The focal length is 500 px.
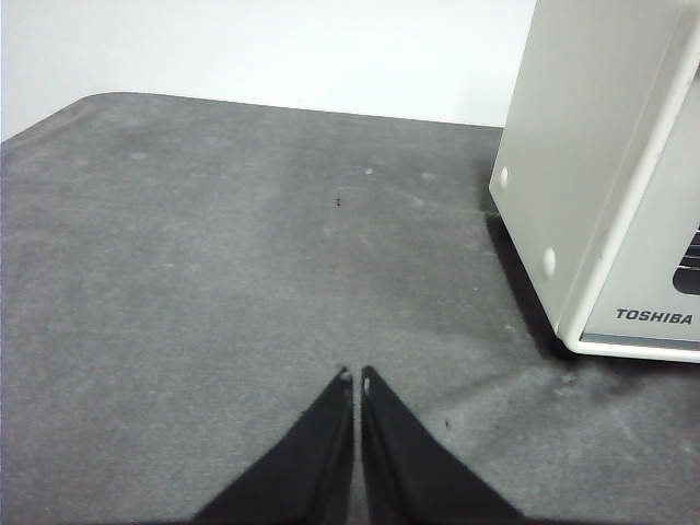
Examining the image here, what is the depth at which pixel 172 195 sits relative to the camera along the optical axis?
443mm

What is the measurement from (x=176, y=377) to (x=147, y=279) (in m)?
0.098

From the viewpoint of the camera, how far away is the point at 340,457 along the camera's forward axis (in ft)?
0.297

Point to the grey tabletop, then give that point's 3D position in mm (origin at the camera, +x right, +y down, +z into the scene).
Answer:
(218, 273), at (-98, 8, 349)

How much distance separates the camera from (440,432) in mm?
250

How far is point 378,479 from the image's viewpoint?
0.280ft

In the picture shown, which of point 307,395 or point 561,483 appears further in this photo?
point 307,395

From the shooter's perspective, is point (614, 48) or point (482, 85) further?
point (482, 85)

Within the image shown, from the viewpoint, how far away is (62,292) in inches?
12.53

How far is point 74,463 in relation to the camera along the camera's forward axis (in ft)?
0.727

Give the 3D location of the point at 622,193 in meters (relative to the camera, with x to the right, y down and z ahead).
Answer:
(0.119, -0.032, 0.225)

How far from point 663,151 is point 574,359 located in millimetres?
142

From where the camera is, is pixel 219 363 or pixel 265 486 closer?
pixel 265 486

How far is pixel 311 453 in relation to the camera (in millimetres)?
81

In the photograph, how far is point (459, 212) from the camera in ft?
1.508

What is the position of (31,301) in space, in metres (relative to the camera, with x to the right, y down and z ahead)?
(-0.203, 0.024, 0.310)

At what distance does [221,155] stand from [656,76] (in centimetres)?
42.1

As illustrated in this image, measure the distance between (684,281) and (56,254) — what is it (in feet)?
1.278
